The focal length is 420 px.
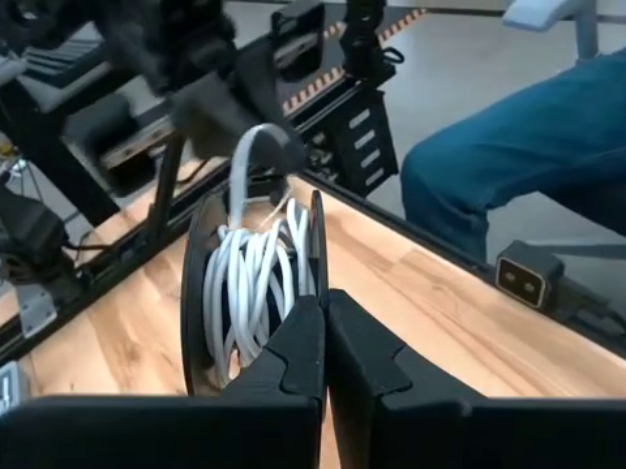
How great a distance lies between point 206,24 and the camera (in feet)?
0.85

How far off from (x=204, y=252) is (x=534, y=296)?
0.34 m

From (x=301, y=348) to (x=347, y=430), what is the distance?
0.84 inches

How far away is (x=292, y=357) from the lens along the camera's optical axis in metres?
0.07

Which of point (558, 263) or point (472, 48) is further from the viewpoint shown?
point (472, 48)

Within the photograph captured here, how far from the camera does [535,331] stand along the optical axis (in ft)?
1.24

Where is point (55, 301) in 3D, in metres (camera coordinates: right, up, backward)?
(-0.373, -0.097, -0.585)

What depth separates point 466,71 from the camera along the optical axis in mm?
2124

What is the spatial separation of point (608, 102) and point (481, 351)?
50.6 cm

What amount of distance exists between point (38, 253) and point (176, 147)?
0.23 m

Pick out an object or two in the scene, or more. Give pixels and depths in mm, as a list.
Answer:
- small round dark spool [251,282]: 116 mm

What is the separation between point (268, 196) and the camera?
0.61 m

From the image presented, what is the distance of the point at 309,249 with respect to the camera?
12.2 centimetres

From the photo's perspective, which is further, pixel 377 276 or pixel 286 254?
pixel 377 276

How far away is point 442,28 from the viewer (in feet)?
8.35

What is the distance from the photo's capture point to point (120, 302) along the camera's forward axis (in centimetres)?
58.3

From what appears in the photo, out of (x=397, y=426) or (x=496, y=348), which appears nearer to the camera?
(x=397, y=426)

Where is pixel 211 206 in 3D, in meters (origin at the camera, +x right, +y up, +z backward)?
(-0.033, 0.009, -0.134)
